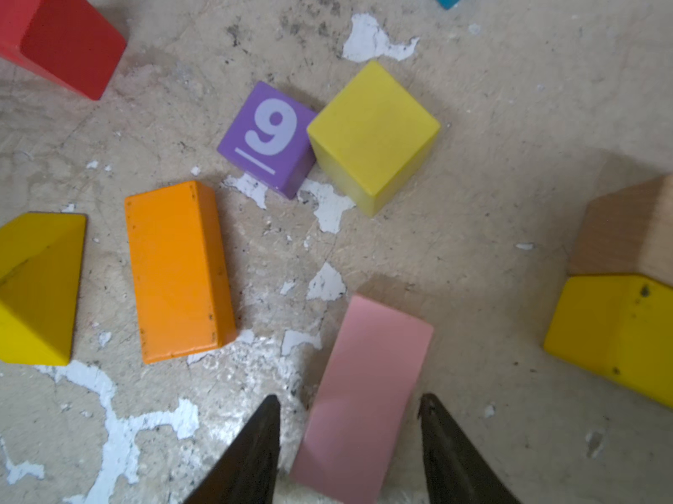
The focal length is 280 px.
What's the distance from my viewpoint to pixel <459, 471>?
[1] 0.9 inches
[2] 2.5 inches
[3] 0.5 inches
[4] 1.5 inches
2
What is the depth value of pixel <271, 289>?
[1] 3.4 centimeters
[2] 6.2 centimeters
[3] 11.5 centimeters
3
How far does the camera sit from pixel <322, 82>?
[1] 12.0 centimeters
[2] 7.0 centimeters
1
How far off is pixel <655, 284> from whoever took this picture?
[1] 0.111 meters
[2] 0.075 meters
2
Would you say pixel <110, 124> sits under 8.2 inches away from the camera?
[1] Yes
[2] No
1
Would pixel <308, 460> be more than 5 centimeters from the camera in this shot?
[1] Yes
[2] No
1
